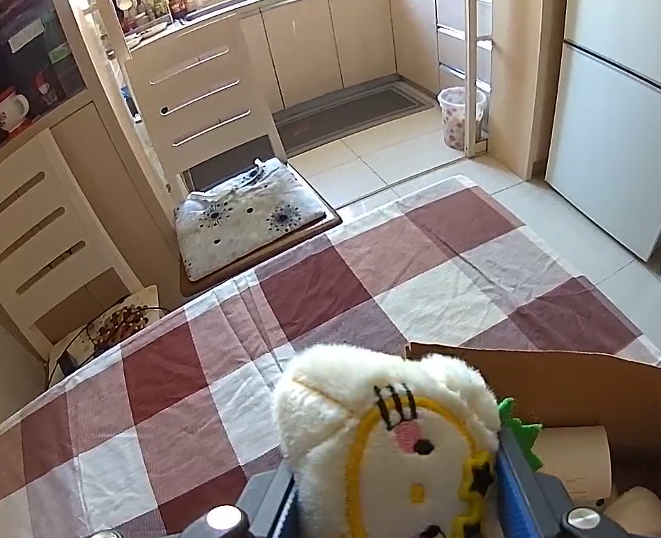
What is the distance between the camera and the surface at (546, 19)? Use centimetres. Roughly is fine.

115 cm

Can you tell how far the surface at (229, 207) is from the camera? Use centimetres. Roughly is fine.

119 cm

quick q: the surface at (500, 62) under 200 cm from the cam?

Yes

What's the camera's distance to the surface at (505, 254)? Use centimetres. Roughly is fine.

48 cm

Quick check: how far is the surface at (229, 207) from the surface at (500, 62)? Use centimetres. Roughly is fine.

118 cm

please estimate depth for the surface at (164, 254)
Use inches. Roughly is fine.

47 in

